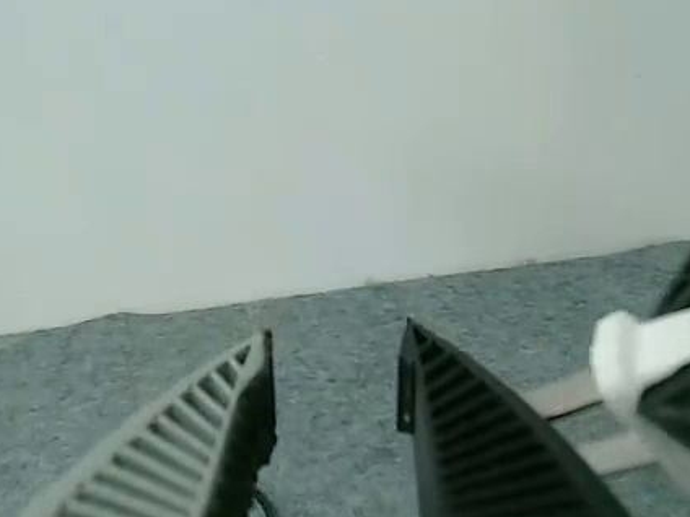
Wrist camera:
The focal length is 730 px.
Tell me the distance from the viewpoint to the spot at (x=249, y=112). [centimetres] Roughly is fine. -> 47 cm.
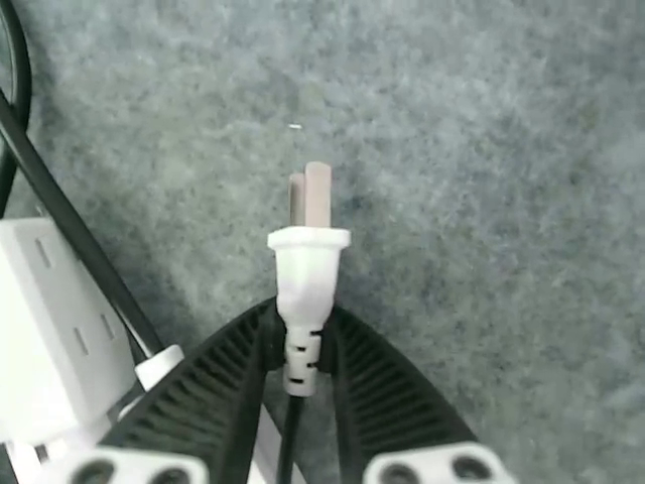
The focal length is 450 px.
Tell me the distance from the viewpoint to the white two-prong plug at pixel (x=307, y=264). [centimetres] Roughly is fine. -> 12 cm.
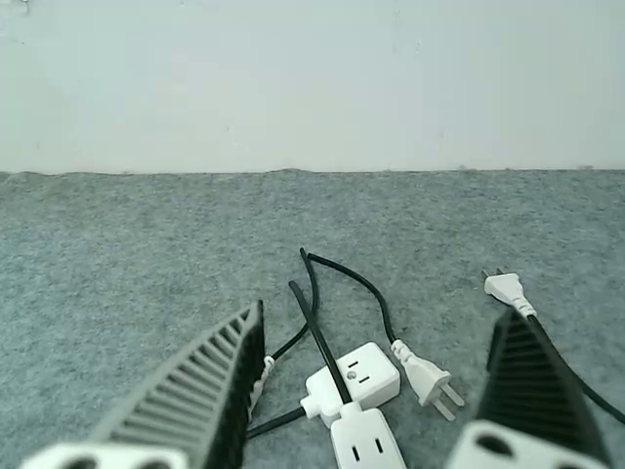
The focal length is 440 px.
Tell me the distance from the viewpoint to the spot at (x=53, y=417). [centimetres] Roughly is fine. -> 26 cm.
